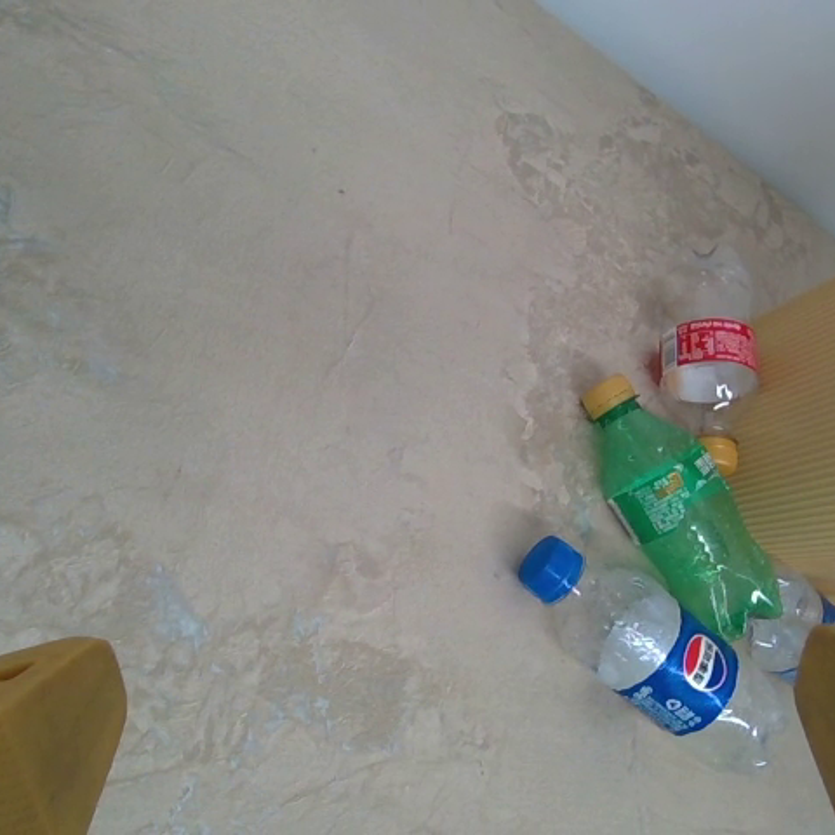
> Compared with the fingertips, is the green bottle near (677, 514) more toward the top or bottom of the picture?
The green bottle near (677, 514) is nearer the top of the picture than the fingertips.
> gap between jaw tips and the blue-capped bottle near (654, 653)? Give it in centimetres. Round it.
My estimate: 27 cm.
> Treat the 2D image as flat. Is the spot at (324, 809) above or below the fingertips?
The spot at (324, 809) appears below the fingertips in the 2D image.
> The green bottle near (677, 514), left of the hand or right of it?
Right, judging by the image.
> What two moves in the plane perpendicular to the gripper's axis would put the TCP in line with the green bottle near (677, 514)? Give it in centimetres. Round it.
The alignment correction needed for the green bottle near (677, 514) in gripper coordinates is 12 cm to the right and 14 cm down.
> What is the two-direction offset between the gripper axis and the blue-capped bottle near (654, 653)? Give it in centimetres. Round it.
Move the gripper 10 cm to the right and 18 cm down.
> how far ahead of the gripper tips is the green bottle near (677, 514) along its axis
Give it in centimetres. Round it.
The green bottle near (677, 514): 24 cm.
